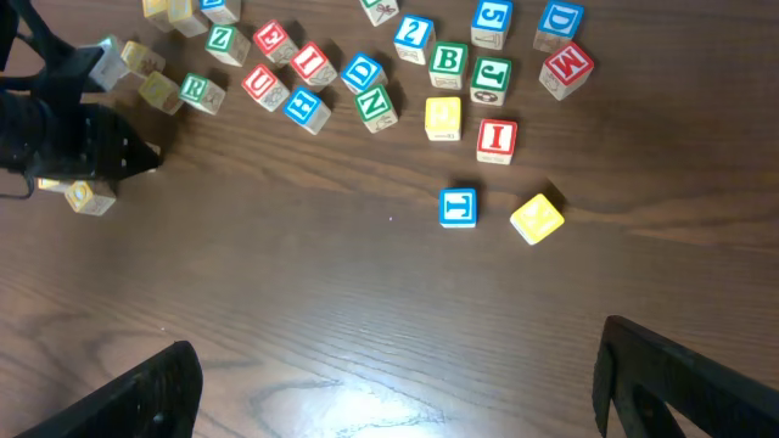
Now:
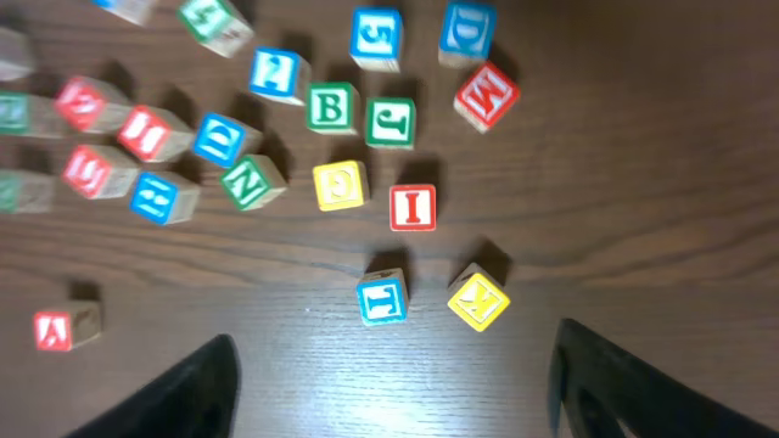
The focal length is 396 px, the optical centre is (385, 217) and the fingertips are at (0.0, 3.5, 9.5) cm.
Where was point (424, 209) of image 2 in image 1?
[505, 139]
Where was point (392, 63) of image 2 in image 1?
[499, 39]
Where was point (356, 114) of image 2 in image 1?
[464, 71]
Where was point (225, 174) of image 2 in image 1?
[359, 95]
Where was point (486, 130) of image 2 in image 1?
[561, 99]
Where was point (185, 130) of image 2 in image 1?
[333, 70]
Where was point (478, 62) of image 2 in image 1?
[565, 42]
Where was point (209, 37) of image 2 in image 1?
[373, 4]
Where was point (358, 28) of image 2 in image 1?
[480, 9]
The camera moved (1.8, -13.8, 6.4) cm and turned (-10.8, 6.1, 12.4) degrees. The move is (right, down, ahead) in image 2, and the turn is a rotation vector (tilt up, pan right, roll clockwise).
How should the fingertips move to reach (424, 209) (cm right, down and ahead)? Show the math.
Same point in image 1: (505, 139)
Lens distortion: small
With the camera's turn undone = (505, 139) rotated by (10.8, -6.1, -12.4) degrees = (438, 40)
Disparity in y = 40 - 209 = -169 px
Pixels from centre = 40 - 217 = -177 px
Depth = (focal length * move down - pixels from centre * move ahead) / disparity = (396 * (-13.8) - (-177) * 6.4) / (-169) = (-5464.8 - (-1132.8)) / (-169) = -4332 / (-169) = 25.6 cm
Right of the camera = (x - centre x) * depth / focal length = (424 - 385) * 25.6 / 396 = 2.5 cm
Down from the camera = (y - centre y) * depth / focal length = (209 - 217) * 25.6 / 396 = -0.5 cm
From the fingertips = (right, down, depth) - fingertips = (2.5, -0.5, 25.6) - (0.0, 3.5, 9.5) = (2.5, -4.0, 16.1) cm
Between the fingers? no
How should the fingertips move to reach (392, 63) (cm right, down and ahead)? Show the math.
Same point in image 1: (499, 39)
Lens distortion: small
With the camera's turn undone = (499, 39) rotated by (10.8, -6.1, -12.4) degrees = (412, -74)
Disparity in y = -74 - 63 = -137 px
Pixels from centre = -74 - 217 = -291 px
Depth = (focal length * move down - pixels from centre * move ahead) / disparity = (396 * (-13.8) - (-291) * 6.4) / (-137) = (-5464.8 - (-1862.4)) / (-137) = -3602.4 / (-137) = 26.3 cm
Right of the camera = (x - centre x) * depth / focal length = (392 - 385) * 26.3 / 396 = 0.5 cm
Down from the camera = (y - centre y) * depth / focal length = (63 - 217) * 26.3 / 396 = -10.2 cm
From the fingertips = (right, down, depth) - fingertips = (0.5, -10.2, 26.3) - (0.0, 3.5, 9.5) = (0.5, -13.7, 16.8) cm
Between the fingers? no
